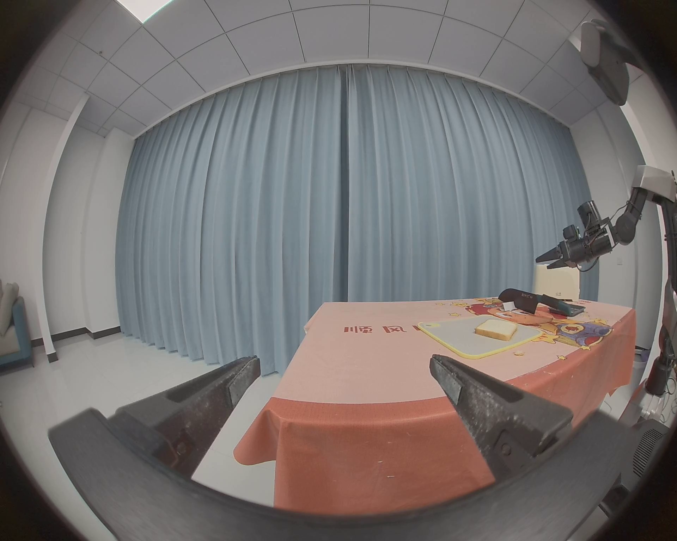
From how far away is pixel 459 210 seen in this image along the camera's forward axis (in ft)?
3.724

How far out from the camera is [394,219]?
1.219 m

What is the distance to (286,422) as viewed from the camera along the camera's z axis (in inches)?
5.77

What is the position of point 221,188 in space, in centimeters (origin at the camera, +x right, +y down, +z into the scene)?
(-96.9, -67.2, 129.4)

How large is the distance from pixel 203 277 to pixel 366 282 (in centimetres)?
131.1

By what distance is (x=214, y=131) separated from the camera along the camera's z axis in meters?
1.290

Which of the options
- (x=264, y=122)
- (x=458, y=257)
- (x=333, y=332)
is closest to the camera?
(x=333, y=332)

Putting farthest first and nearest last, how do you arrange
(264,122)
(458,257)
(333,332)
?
(264,122)
(458,257)
(333,332)

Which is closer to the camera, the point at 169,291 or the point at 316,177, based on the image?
the point at 316,177

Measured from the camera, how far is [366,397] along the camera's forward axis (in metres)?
0.181

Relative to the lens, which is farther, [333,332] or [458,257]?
[458,257]

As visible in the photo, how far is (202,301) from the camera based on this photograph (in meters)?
1.321

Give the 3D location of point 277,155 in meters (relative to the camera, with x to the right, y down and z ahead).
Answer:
(-0.475, -0.892, 1.256)

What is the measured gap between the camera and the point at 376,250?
120.5cm

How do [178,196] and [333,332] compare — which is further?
[178,196]

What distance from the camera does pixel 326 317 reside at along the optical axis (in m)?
0.518

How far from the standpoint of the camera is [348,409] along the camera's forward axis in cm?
16.3

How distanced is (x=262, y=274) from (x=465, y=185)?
167.4 centimetres

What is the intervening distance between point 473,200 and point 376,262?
914mm

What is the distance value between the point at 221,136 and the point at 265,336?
1842 mm

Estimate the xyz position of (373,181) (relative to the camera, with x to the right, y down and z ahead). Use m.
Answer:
(0.249, -0.612, 1.194)

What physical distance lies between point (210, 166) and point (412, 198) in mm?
1724

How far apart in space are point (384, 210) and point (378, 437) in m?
1.230
